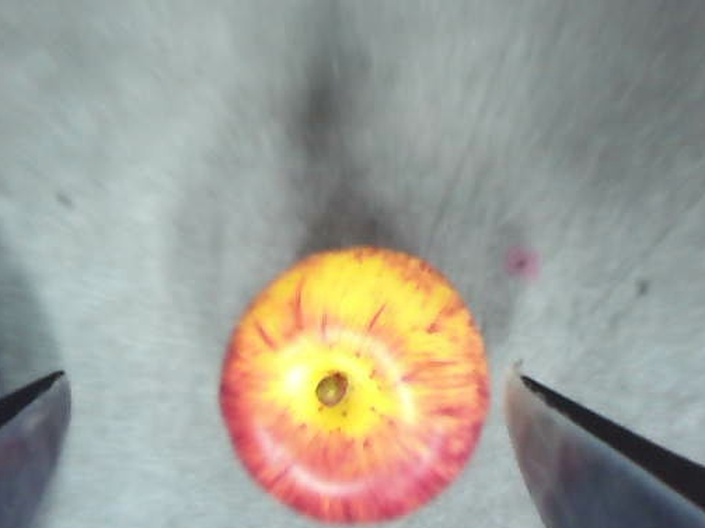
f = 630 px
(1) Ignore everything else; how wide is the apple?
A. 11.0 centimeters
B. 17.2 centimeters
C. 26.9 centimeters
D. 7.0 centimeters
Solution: D. 7.0 centimeters
